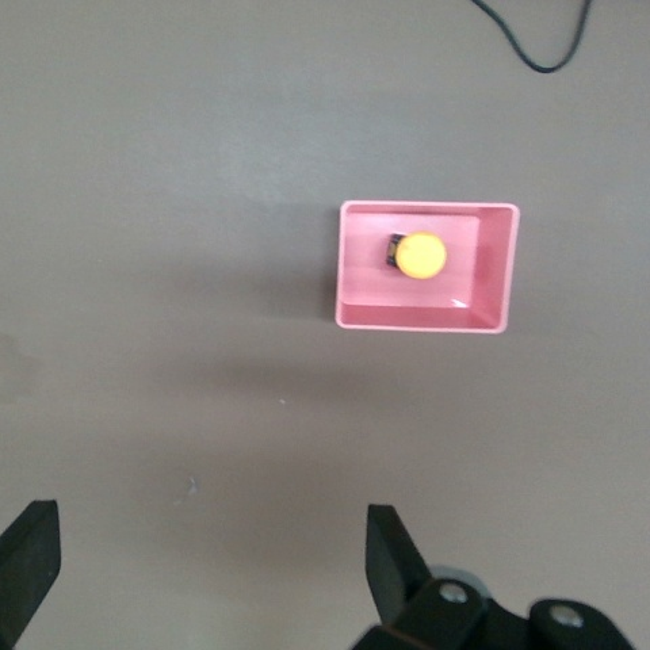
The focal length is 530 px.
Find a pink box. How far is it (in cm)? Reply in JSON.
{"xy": [467, 298], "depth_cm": 51.3}
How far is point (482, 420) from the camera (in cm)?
53.8
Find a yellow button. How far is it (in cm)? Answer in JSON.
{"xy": [421, 253], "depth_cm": 42.3}
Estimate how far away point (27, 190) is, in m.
0.528
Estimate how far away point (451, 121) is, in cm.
48.4
